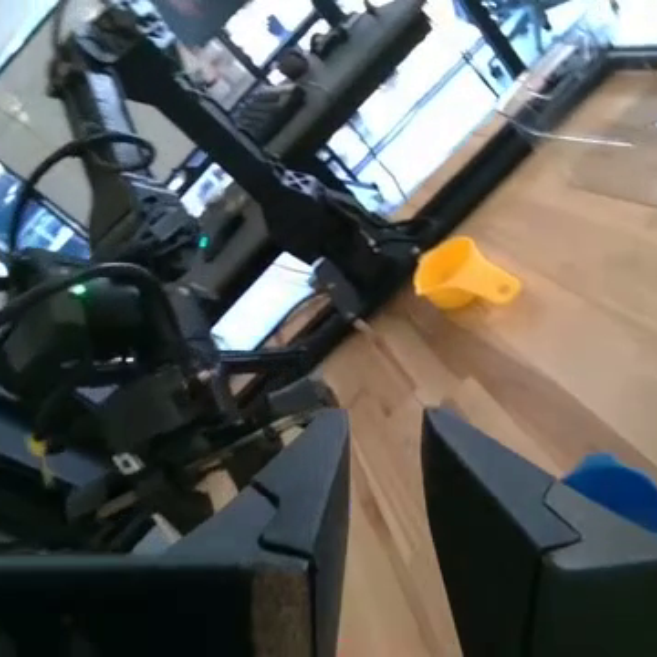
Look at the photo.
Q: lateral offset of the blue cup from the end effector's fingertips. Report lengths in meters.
My estimate is 0.145 meters right.
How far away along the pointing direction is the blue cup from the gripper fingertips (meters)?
Something like 0.184 meters.
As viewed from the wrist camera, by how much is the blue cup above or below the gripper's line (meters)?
Should be 0.140 meters down.
